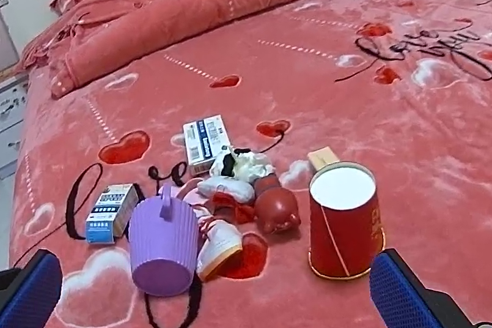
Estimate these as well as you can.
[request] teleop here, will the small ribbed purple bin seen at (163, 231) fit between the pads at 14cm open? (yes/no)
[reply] yes
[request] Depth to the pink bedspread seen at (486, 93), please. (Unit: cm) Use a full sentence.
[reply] Looking through the camera, the pink bedspread seen at (486, 93) is about 44.4cm away.
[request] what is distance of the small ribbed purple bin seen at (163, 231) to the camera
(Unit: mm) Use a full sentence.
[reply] Seen from the camera, the small ribbed purple bin seen at (163, 231) lies at a depth of 326mm.
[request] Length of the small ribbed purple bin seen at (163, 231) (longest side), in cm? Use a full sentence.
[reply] The longest visible dimension of the small ribbed purple bin seen at (163, 231) is 10.0cm.
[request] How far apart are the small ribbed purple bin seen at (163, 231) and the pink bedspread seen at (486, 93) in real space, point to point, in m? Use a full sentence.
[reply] The small ribbed purple bin seen at (163, 231) and the pink bedspread seen at (486, 93) are 0.486m apart.
